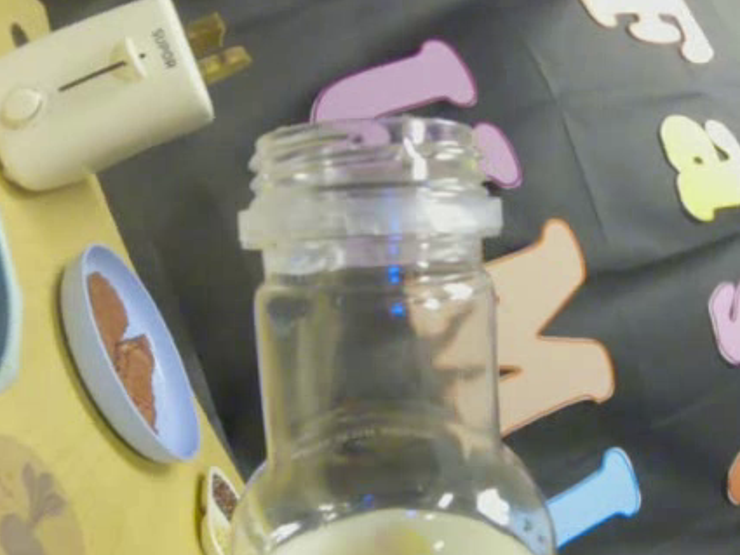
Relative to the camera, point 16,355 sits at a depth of 8.9 centimeters.
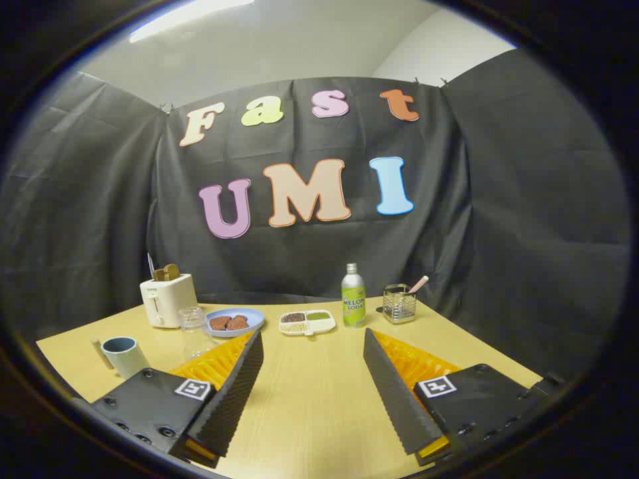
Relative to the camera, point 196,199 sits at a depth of 98.0 centimeters.
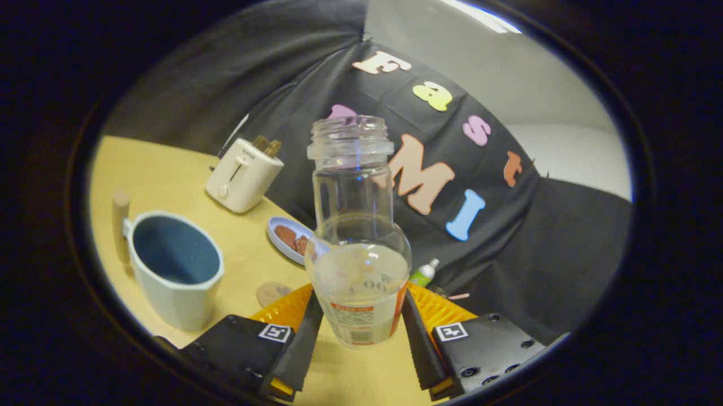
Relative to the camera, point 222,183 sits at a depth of 29.7 centimeters.
